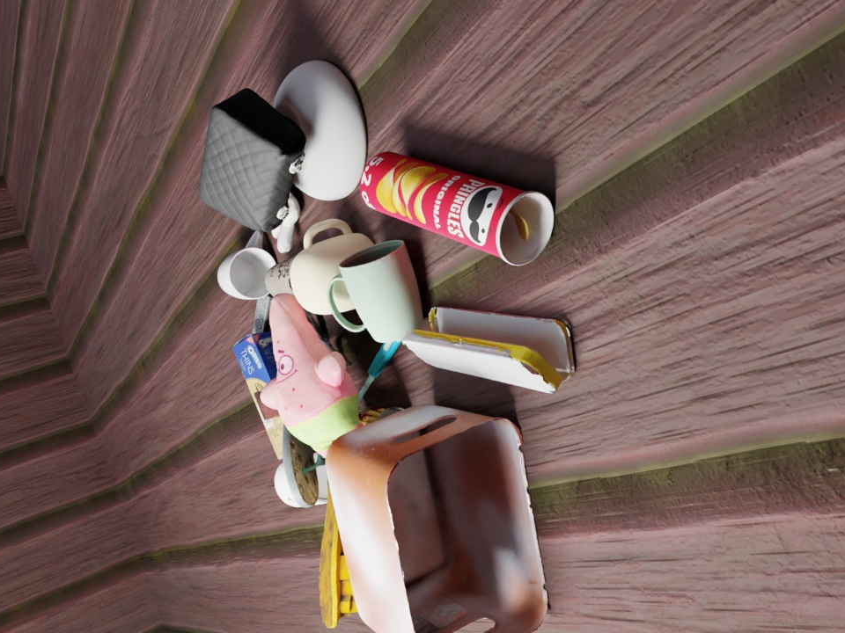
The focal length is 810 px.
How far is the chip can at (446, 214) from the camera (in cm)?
82.3
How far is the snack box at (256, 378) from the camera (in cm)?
132.4
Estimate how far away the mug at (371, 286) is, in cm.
96.3
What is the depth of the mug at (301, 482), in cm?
129.0
